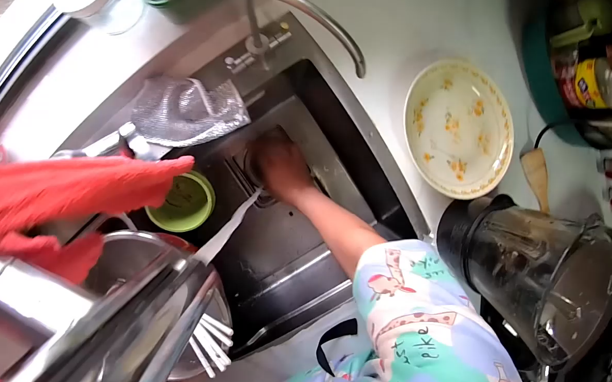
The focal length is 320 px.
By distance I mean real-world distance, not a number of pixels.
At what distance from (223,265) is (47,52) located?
602 mm

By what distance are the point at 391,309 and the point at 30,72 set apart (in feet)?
1.922

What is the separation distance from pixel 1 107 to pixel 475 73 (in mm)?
762

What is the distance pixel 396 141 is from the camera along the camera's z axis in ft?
1.509

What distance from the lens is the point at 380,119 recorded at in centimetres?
45.6

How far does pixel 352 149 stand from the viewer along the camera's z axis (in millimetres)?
642

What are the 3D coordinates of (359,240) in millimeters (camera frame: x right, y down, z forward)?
(68, 60, 393)

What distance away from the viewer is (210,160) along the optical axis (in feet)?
2.179

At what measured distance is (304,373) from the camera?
1.526 feet

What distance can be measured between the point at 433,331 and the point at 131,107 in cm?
47.6

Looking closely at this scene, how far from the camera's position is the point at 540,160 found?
0.467 meters

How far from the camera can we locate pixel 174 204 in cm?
57.5

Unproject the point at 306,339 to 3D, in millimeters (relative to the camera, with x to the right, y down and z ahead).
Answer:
(7, 243, 486)

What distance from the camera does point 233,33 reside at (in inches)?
16.93

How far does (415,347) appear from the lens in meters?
0.209

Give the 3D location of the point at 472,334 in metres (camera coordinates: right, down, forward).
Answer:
(0.130, 0.099, 0.197)
